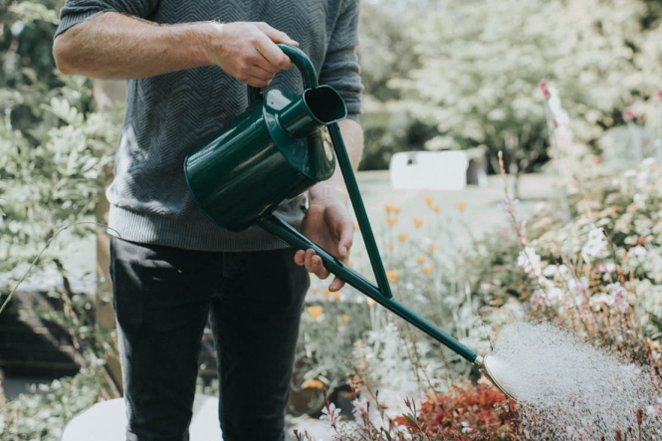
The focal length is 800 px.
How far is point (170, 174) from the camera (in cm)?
166.8
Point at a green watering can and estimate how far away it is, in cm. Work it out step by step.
Pixel: (286, 173)
Endpoints: (238, 119), (501, 388)
Apparent span = √((501 - 238)² + (388 - 119)²) = 376 px
Physical span ≈ 70.0 cm
Depth = focal length × physical span / apparent span = 800 × 70.0 / 376 = 148.9 cm
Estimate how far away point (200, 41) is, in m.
1.42
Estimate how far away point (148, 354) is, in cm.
167.3
